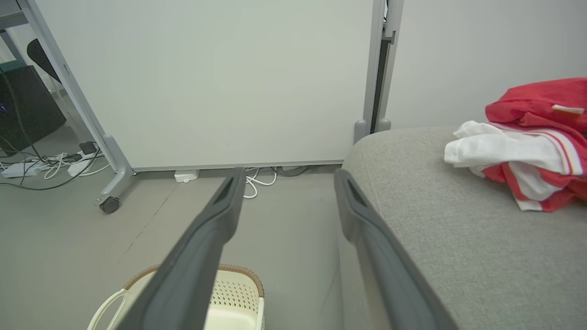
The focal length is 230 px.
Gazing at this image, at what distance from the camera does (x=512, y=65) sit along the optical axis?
1.988 ft

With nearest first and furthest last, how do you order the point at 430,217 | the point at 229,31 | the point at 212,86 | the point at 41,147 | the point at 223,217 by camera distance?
the point at 223,217
the point at 430,217
the point at 229,31
the point at 212,86
the point at 41,147

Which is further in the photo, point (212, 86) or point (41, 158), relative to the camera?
point (41, 158)

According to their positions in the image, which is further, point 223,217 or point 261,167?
point 261,167

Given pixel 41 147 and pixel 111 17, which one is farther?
pixel 41 147

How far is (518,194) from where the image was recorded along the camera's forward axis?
243 mm

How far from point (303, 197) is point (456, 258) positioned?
2.006 feet

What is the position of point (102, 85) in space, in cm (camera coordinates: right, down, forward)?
(-63.6, -26.4, 73.2)

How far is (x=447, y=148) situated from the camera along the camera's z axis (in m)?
0.305

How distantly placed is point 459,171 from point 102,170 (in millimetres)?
1417

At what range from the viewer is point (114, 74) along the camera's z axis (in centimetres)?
70.9

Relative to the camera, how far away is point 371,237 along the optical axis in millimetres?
72

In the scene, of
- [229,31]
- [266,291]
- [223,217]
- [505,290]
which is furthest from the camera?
[229,31]

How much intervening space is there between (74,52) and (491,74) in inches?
50.18

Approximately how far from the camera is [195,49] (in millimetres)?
651

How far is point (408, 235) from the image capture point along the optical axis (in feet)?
0.837

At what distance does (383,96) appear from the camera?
0.697 m

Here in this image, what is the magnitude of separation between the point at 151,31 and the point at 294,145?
1.818 feet

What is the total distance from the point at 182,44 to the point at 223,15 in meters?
0.152

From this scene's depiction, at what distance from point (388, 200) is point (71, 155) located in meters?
1.624

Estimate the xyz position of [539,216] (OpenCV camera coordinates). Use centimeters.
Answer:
(27.3, 5.8, 23.1)

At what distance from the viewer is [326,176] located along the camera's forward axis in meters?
0.901

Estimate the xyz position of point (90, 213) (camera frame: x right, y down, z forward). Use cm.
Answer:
(-78.6, 19.4, 84.5)
